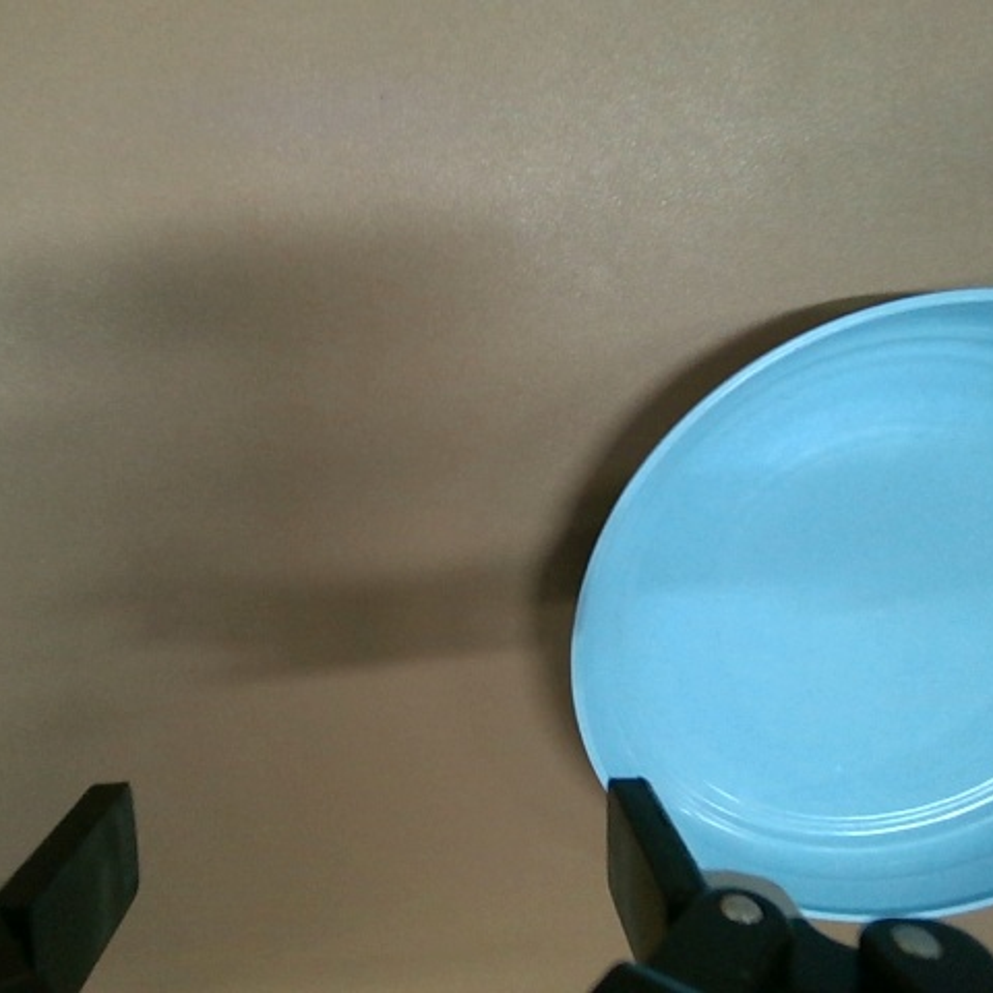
I need to line up with the plate at pixel [828, 621]. How far sideways (inches)?
5.3 inches right

What distance separates the plate at pixel [828, 621] from the camera (inches)?
about 9.6 inches

